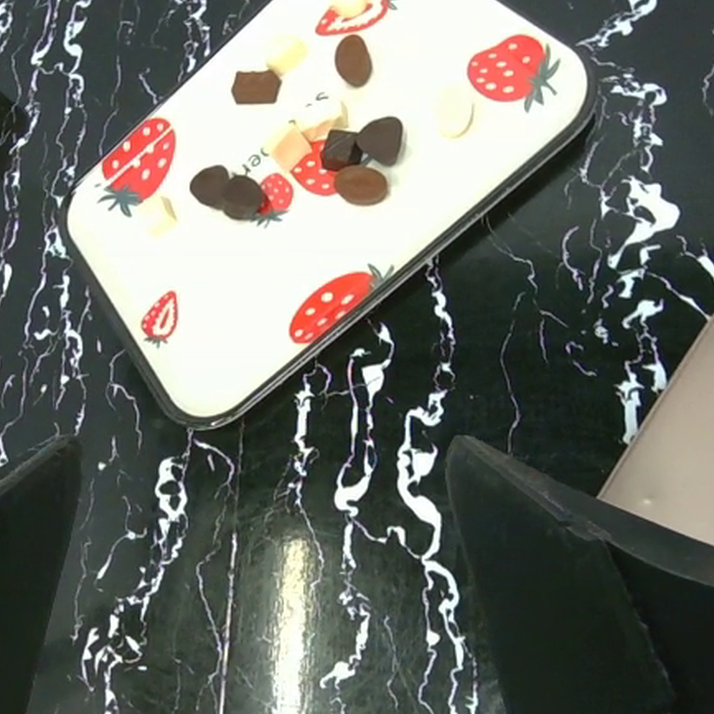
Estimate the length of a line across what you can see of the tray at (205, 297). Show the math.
Physical size ≈ 35.4 cm
Edges: (117, 328), (499, 2)
Apparent size = √((499 - 117)² + (328 - 2)²) = 502 px
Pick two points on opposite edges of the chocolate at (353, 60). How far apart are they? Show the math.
Physical size ≈ 3.5 cm
Edges: (353, 35), (353, 86)
Apparent size = 86 - 35 = 51 px
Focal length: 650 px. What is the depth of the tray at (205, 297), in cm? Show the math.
Depth = focal length × physical size / apparent size = 650 × 35.4 / 502 = 45.8 cm
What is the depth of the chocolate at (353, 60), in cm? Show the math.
Depth = focal length × physical size / apparent size = 650 × 3.5 / 51 = 44.6 cm
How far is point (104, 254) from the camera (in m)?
0.522
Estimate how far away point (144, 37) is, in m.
0.584
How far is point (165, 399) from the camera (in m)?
0.451
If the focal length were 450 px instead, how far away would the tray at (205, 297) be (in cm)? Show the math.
Depth = focal length × physical size / apparent size = 450 × 35.4 / 502 = 31.7 cm
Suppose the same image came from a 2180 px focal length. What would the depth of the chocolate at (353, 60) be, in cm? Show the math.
Depth = focal length × physical size / apparent size = 2180 × 3.5 / 51 = 149.6 cm
